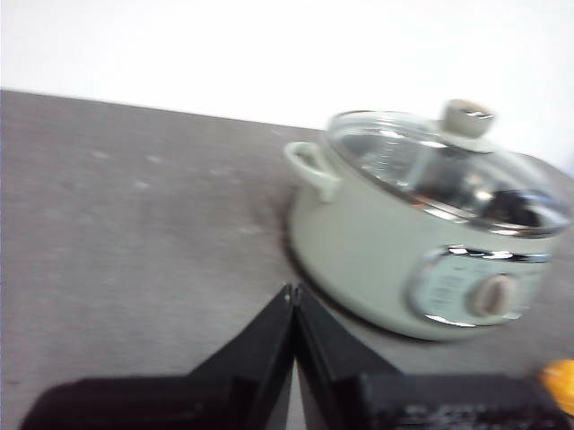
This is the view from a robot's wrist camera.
Determine if the corn located at (560,384) is positioned left of the end effector. Nope.
How far forward is the corn located at (560,384), measured from the fingertips along where the gripper points in m? 0.161
Give the horizontal offset in the image from the fingertips to the pot located at (385,260). Report lengths in m. Count left as positive. -0.075
In the picture from the camera on the wrist, what's the up/down difference between the corn located at (560,384) and the gripper's direction line in m? Count up as positive. -0.187
